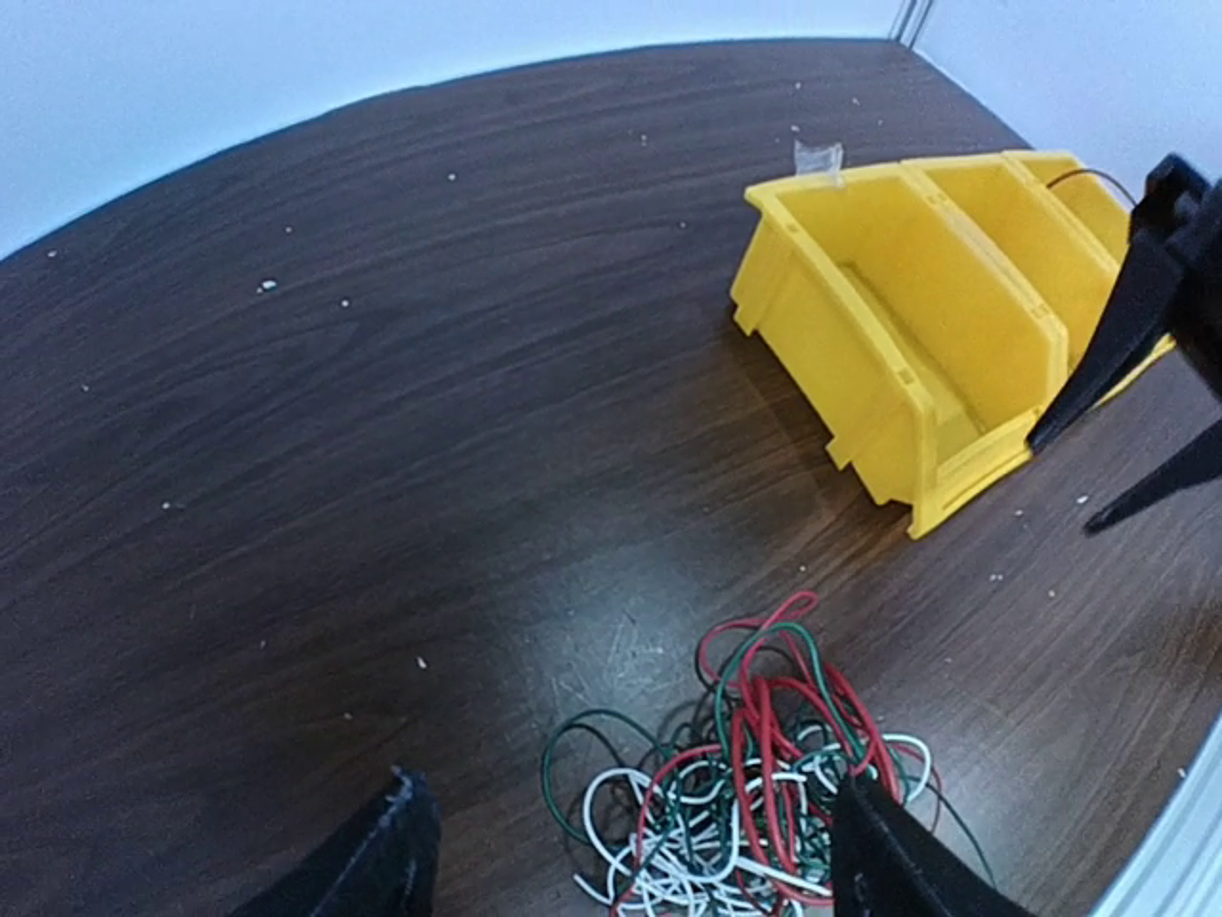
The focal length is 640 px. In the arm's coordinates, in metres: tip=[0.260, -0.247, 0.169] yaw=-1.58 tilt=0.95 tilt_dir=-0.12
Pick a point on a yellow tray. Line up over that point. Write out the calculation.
Yellow tray: at (927, 295)
Where the gripper would land: (571, 809)
Offset right in the image ≈ 0.188 m
Offset up in the image ≈ 0.260 m
Image right, in the arm's axes = (cos(yaw), sin(yaw)) = (cos(-1.58), sin(-1.58)) = (-0.009, -1.000)
Image up, in the arm's axes = (-sin(yaw), cos(yaw)) = (1.000, -0.009)
Move = offset right · image right + offset up · image up = 0.188 · (-0.009, -1.000) + 0.260 · (1.000, -0.009) = (0.258, -0.190) m
Target = tip + move = (0.260, -0.247) + (0.258, -0.190) = (0.518, -0.437) m
Distance to move = √(0.258² + (-0.190)²) = 0.320 m
Lined up before the move (within 0.02 m)? 0.320 ≥ 0.02, so no
